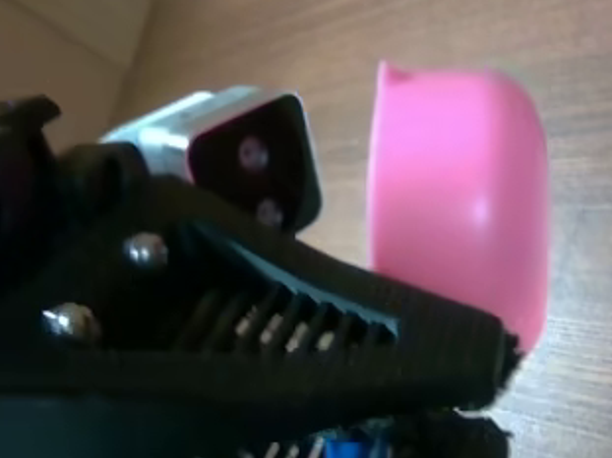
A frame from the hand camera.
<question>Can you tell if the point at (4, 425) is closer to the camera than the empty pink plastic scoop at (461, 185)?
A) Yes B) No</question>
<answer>A)</answer>
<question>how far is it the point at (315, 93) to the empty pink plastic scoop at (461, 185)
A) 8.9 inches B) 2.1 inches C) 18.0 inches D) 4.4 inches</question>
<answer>C)</answer>
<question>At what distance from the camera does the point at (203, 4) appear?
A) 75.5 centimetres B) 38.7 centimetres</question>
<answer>A)</answer>
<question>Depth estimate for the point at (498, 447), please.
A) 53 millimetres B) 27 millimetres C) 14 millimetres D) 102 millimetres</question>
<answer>D)</answer>
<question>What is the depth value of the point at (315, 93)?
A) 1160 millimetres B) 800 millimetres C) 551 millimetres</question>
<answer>C)</answer>
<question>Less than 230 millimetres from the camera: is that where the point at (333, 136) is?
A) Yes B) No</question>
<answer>B)</answer>
